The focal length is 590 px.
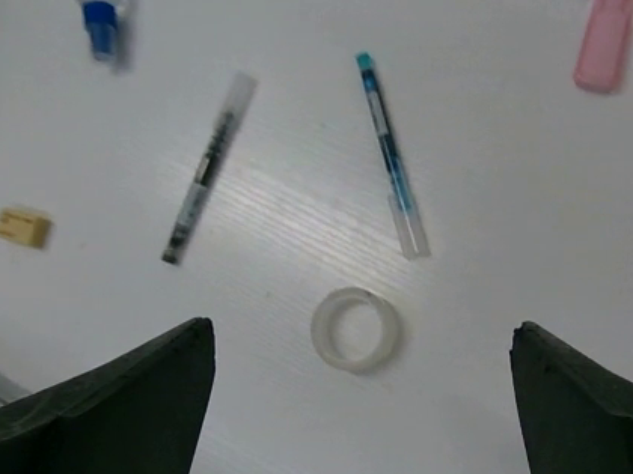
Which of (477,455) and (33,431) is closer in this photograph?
(33,431)

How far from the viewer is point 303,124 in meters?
0.41

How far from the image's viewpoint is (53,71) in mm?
473

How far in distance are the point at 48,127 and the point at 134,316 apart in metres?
0.16

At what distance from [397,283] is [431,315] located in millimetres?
30

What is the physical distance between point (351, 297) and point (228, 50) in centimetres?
20.0

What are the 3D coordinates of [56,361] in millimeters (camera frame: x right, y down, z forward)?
(-182, 88, 434)

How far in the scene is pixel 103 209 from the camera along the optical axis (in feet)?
1.45

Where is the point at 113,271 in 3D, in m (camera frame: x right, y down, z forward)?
(-0.141, 0.025, 0.431)

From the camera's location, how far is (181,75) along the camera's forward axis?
0.44 meters

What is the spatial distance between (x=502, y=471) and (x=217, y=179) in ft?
0.87

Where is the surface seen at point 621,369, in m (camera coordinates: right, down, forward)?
(0.177, 0.077, 0.324)

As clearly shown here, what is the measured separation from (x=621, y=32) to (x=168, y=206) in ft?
1.04

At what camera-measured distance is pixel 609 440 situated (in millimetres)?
80

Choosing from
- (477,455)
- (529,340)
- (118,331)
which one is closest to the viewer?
(529,340)

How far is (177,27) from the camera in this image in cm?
44.8

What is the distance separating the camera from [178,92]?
43.9 cm

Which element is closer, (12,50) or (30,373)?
(30,373)

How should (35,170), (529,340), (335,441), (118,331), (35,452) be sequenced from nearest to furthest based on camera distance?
(35,452)
(529,340)
(335,441)
(118,331)
(35,170)

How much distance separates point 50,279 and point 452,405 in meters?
0.30

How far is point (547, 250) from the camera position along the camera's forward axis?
1.137 ft

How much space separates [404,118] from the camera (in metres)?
0.39

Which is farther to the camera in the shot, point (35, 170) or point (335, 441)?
point (35, 170)
